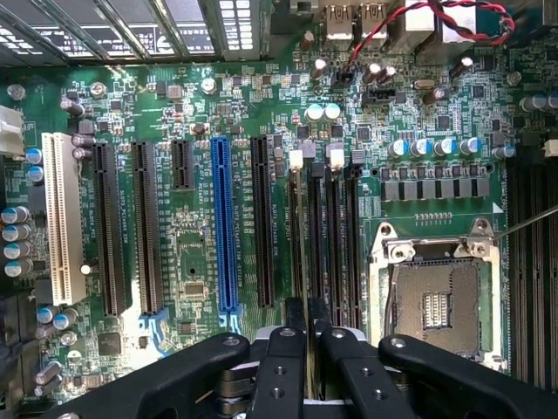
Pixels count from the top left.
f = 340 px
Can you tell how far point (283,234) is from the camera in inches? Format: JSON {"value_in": 7.5}
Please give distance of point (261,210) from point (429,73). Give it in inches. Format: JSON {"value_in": 4.8}
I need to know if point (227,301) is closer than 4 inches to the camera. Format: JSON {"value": false}
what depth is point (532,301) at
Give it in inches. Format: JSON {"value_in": 7.8}
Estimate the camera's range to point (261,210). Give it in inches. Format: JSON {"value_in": 7.1}
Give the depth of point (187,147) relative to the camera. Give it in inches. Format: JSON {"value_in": 7.0}
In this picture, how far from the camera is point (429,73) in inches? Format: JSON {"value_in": 7.5}
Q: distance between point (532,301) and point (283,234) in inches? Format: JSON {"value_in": 5.9}
